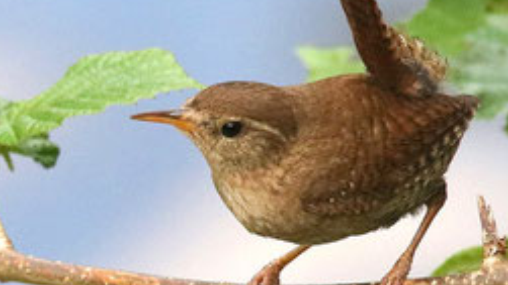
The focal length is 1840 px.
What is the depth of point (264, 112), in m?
0.360
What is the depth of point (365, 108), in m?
0.359
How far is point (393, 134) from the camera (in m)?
0.357
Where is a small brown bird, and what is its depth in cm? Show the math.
Pixel: (332, 150)
Opposite edges: (235, 215), (446, 65)
Size in pixels = √((446 − 235)² + (215 − 65)²) = 259 px
Actual size ≈ 5.1 cm
Distance from the camera = focal length × actual size / size in pixels = 1840 × 5.1 / 259 = 36.2 cm
